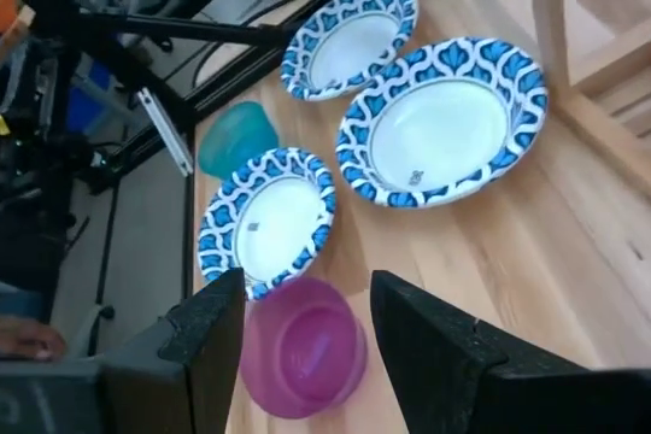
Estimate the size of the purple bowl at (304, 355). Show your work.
True size ~ 11.2 cm
Edges: (243, 378), (356, 321)
Size in the image = sqrt((356 - 243)**2 + (378 - 321)**2) = 127 px
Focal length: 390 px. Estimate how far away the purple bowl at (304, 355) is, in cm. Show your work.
Depth = focal length * true size / size in the image = 390 * 11.2 / 127 = 34.4 cm
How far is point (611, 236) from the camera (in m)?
0.275
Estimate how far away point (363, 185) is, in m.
0.369
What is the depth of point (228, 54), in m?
0.734
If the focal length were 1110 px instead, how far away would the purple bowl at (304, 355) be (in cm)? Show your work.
Depth = focal length * true size / size in the image = 1110 * 11.2 / 127 = 97.9 cm
